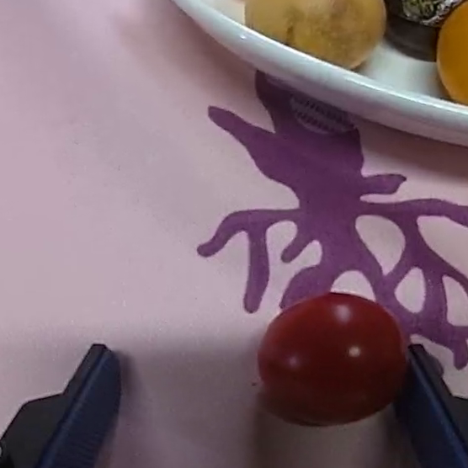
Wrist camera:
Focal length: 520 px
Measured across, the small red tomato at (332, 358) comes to 31 mm.
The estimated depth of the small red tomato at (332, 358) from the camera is 100 mm.
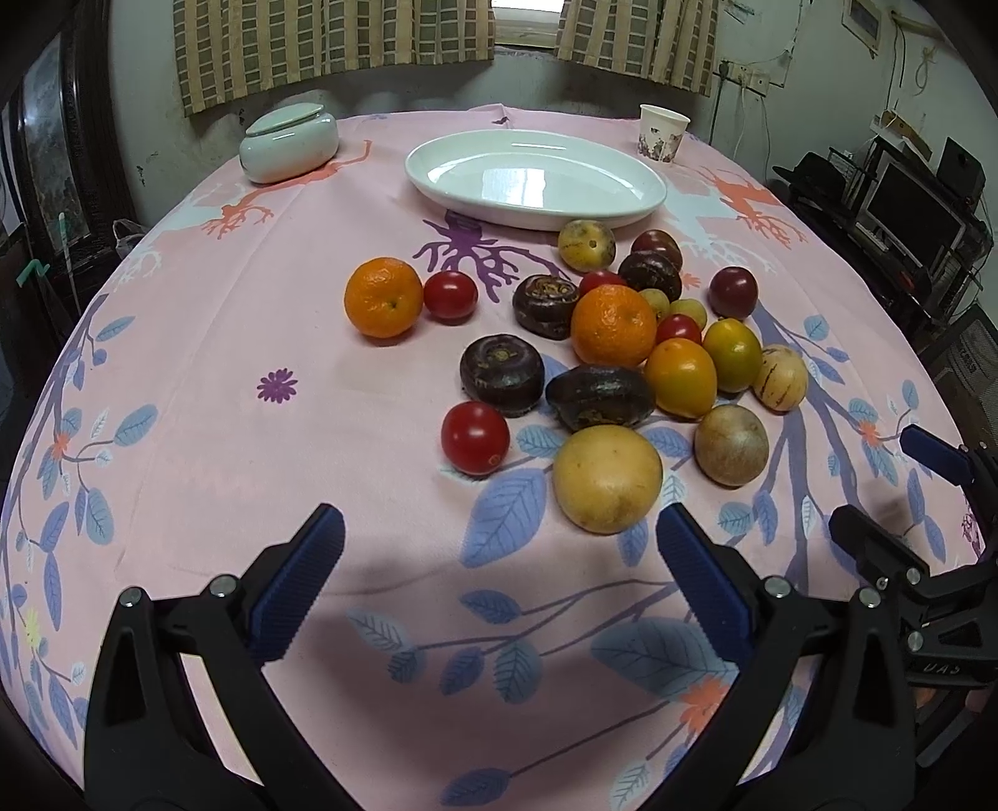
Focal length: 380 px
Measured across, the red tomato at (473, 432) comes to 29 mm.
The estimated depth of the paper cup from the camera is 385 mm.
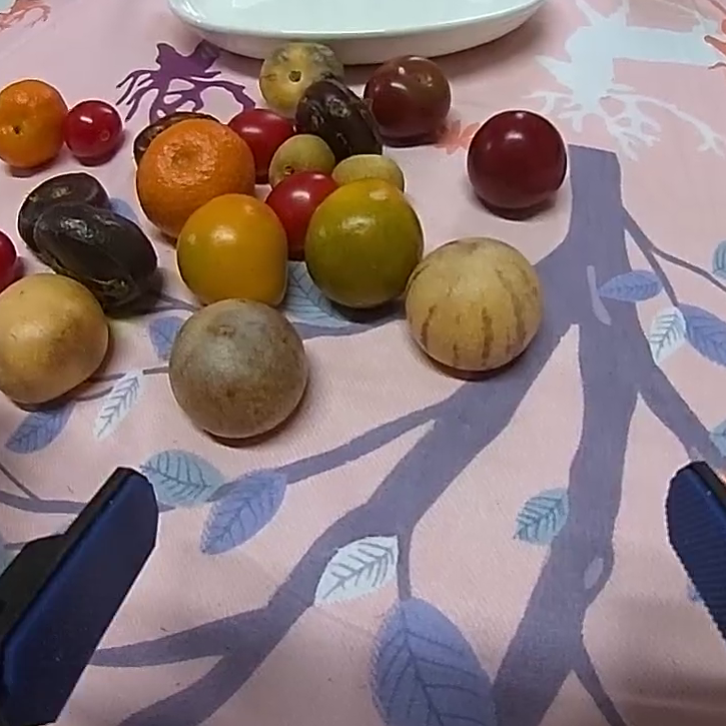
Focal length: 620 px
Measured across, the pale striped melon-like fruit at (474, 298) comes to 41 mm.
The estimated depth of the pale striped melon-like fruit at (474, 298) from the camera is 174 mm.
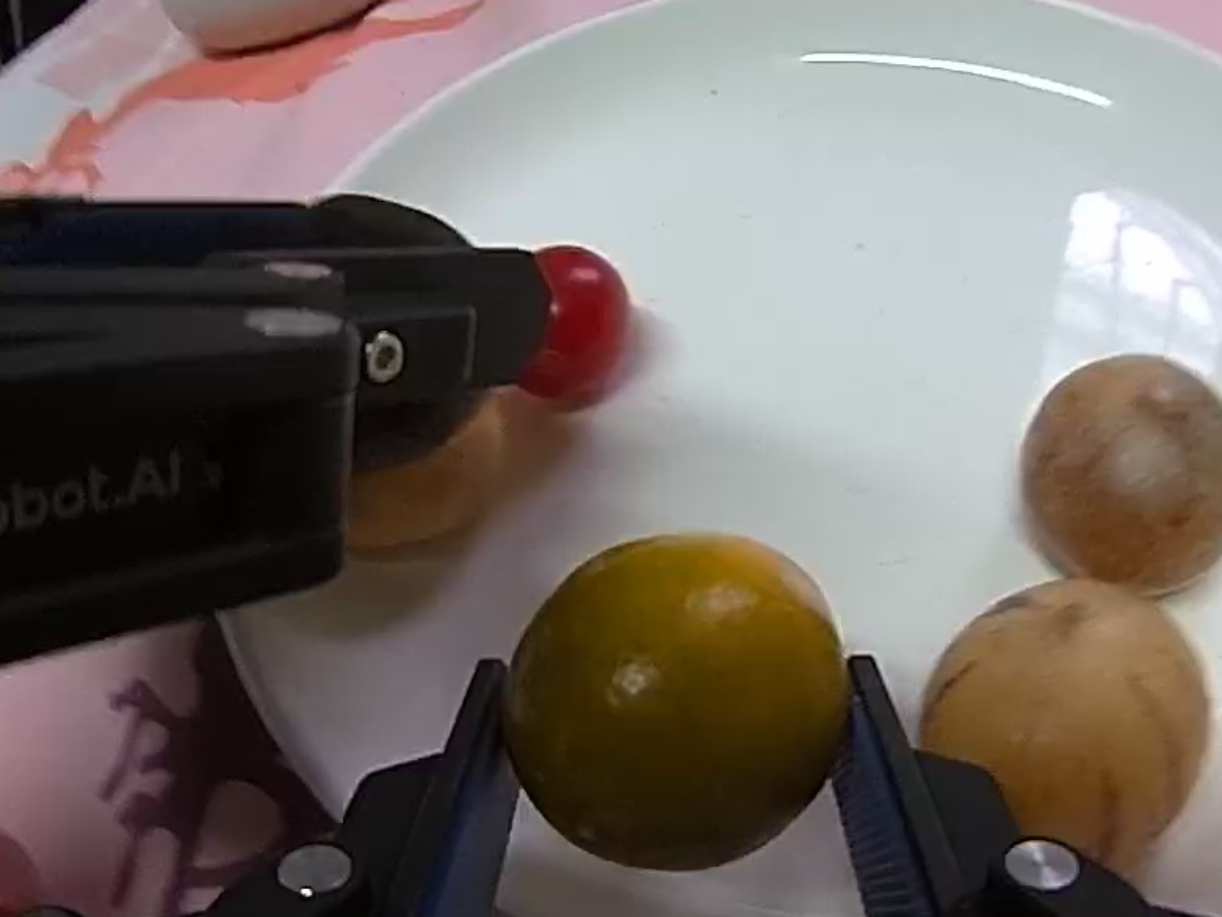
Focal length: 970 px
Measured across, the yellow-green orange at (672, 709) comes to 38 mm.
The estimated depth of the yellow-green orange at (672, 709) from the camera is 94 mm.
